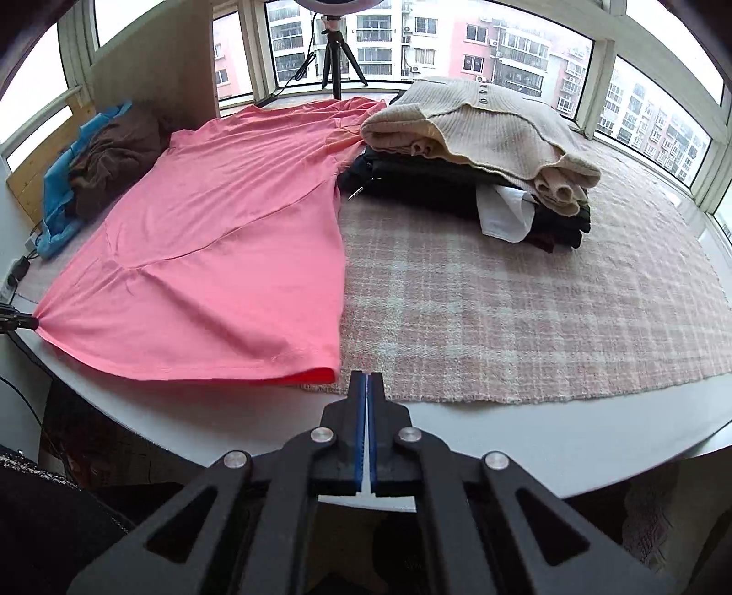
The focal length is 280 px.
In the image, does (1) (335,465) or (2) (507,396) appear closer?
(1) (335,465)

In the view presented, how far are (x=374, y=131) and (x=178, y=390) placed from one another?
0.291 m

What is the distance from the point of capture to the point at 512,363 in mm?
188

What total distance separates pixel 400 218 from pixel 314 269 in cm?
10.6

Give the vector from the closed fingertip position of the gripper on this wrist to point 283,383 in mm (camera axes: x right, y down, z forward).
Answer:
(-60, 18, 58)

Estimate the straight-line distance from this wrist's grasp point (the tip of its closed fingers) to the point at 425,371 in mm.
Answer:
73

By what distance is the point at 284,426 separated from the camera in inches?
6.74

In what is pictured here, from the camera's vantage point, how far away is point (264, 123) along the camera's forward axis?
1.450 ft

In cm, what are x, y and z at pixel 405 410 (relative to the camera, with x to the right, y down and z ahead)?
(1.3, 3.6, 9.3)

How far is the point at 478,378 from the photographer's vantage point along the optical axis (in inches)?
7.05

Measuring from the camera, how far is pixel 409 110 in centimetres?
21.3

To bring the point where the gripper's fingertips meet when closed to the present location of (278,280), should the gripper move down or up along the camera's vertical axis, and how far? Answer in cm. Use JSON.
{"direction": "up", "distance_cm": 5.8}

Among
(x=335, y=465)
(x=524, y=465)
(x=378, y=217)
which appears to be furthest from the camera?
(x=378, y=217)

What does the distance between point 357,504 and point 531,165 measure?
31.3 centimetres

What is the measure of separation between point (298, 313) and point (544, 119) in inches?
13.14

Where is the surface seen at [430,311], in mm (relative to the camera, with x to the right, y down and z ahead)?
(49, 4, 216)

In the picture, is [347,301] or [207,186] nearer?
[347,301]

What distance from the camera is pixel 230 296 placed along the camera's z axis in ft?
0.726

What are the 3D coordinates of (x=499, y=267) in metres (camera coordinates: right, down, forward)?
(0.121, -0.035, 0.238)

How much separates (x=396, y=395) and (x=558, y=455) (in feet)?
0.433

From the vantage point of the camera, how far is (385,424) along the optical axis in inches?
3.38

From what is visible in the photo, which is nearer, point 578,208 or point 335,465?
point 335,465

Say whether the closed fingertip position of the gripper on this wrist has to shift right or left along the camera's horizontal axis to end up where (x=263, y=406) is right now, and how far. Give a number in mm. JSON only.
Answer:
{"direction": "left", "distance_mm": 73}

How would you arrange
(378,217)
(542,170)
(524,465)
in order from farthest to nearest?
(378,217)
(542,170)
(524,465)

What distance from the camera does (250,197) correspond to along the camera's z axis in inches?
11.86

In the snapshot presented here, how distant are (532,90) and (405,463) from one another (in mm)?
955

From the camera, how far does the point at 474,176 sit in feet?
0.759
